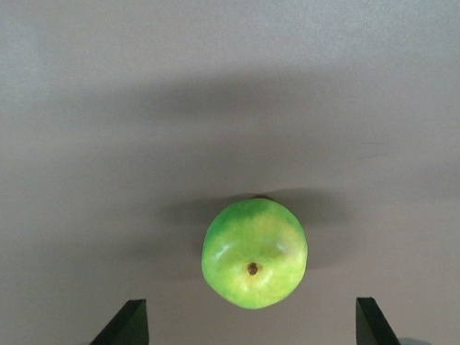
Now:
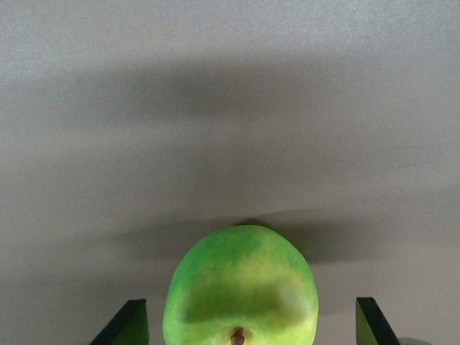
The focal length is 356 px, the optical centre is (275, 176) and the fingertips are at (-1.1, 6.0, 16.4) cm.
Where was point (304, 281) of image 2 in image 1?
[297, 232]
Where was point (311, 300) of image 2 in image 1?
[302, 245]
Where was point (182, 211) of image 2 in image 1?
[199, 190]
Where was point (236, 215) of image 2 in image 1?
[244, 192]
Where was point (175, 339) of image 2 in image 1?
[211, 268]
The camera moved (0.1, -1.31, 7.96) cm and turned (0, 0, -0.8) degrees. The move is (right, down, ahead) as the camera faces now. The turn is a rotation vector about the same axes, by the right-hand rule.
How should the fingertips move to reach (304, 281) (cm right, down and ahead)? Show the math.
Match in image 1: (297, 232)
Lens distortion: small
Without the rotation = (297, 232) rotated by (0, 0, 0.8) degrees = (296, 232)
Disparity in y = 232 - 281 = -49 px
Pixels from centre = 232 - 176 = 56 px
Depth = (focal length · move down - pixels from centre · move ahead) / disparity = (356 · (-1.31) - 56 · 7.96) / (-49) = (-466.36 - 445.76) / (-49) = -912.12 / (-49) = 18.6 cm
Right of the camera = (x - centre x) · depth / focal length = (304 - 275) · 18.6 / 356 = 1.5 cm
Down from the camera = (y - centre y) · depth / focal length = (281 - 176) · 18.6 / 356 = 5.5 cm
From the fingertips = (right, down, depth) - fingertips = (1.5, 5.5, 18.6) - (-1.1, 6.0, 16.4) = (2.6, -0.5, 2.2) cm
Is that point where the fingertips would close? no
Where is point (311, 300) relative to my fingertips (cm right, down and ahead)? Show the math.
Match in image 1: (302, 245)
Lens distortion: small
Without the rotation = (302, 245) rotated by (0, 0, 0.8) degrees = (301, 245)
Disparity in y = 245 - 300 = -55 px
Pixels from centre = 245 - 176 = 69 px
Depth = (focal length · move down - pixels from centre · move ahead) / disparity = (356 · (-1.31) - 69 · 7.96) / (-55) = (-466.36 - 549.24) / (-55) = -1015.6 / (-55) = 18.5 cm
Right of the camera = (x - centre x) · depth / focal length = (311 - 275) · 18.5 / 356 = 1.9 cm
Down from the camera = (y - centre y) · depth / focal length = (300 - 176) · 18.5 / 356 = 6.4 cm
From the fingertips = (right, down, depth) - fingertips = (1.9, 6.4, 18.5) - (-1.1, 6.0, 16.4) = (3.0, 0.4, 2.1) cm
Is that point where the fingertips would close? no
